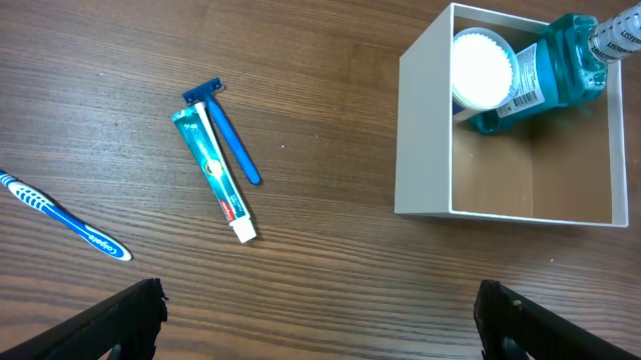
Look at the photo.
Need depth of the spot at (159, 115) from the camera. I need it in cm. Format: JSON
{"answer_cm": 31.9}
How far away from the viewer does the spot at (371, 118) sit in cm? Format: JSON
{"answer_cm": 36.4}
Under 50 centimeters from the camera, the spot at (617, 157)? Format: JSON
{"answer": true}
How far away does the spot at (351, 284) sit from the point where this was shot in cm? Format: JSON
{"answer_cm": 33.9}
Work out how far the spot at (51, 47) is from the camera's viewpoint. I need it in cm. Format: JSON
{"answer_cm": 30.6}
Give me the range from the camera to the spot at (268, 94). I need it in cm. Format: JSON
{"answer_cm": 34.4}
